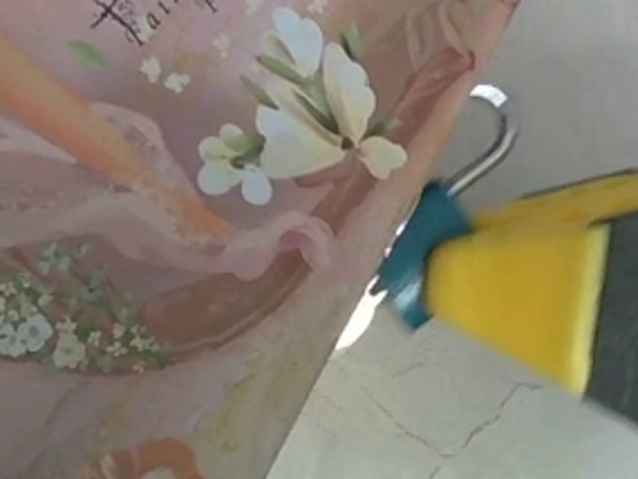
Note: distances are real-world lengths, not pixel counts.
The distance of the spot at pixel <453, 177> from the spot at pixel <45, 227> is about 17.3 cm.
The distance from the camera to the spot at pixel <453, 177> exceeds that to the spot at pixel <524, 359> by 9.3 cm.
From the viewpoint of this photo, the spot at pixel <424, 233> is 18.9 cm away.
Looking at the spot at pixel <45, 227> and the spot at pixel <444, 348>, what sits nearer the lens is the spot at pixel <45, 227>.
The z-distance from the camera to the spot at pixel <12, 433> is 11.2 cm.
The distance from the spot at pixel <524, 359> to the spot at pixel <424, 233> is 3.4 cm.
